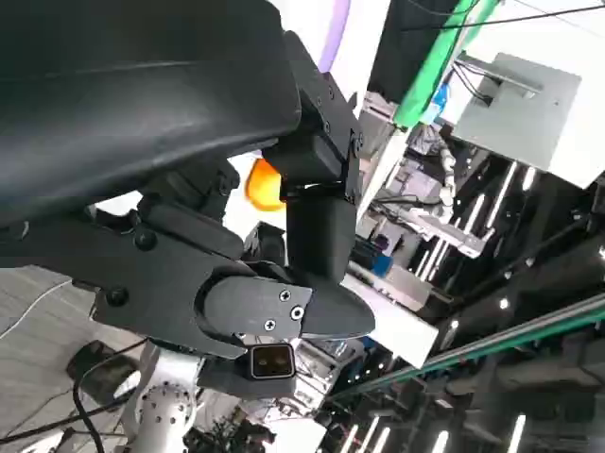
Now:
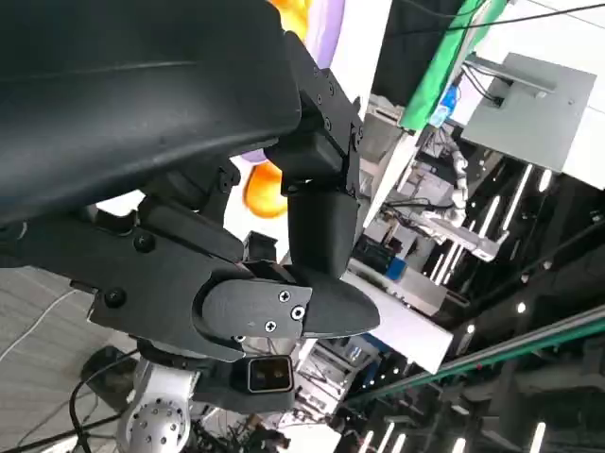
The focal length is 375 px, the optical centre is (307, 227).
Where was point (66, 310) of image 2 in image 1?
[51, 305]
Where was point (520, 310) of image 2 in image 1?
[503, 306]
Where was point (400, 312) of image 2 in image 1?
[386, 308]
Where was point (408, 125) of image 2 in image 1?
[401, 123]
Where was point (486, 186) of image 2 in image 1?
[471, 184]
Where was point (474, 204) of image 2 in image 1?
[459, 201]
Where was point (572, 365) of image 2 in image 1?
[551, 359]
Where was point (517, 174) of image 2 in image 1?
[502, 172]
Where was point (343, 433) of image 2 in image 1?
[329, 427]
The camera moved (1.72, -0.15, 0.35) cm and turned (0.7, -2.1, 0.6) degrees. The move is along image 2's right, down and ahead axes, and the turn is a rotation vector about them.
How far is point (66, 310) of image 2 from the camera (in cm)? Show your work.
Match in image 1: (51, 305)
Lens distortion: small
Without the rotation = (51, 305) rotated by (-0.7, 2.1, -0.6) degrees = (71, 310)
Disparity in x = 71 − 66 = 5 px, too small to triangulate
Depth by eye ≈ 131.5 cm
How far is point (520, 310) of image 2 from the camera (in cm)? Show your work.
Match in image 1: (503, 306)
Lens distortion: small
Without the rotation = (503, 306) rotated by (-0.7, 2.1, -0.6) degrees = (522, 310)
Disparity in x = 522 − 520 = 2 px, too small to triangulate
Depth by eye ≈ 423.4 cm
